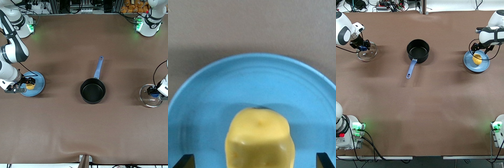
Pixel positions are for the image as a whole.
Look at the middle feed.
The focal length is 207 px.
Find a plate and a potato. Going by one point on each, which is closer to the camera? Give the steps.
Plate: at (269, 78), depth ≈ 20.1 cm
Potato: at (259, 163), depth ≈ 17.2 cm
Comparison: 17.2 < 20.1
Answer: potato
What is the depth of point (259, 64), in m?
0.196
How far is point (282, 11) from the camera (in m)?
0.195
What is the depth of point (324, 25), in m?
0.196
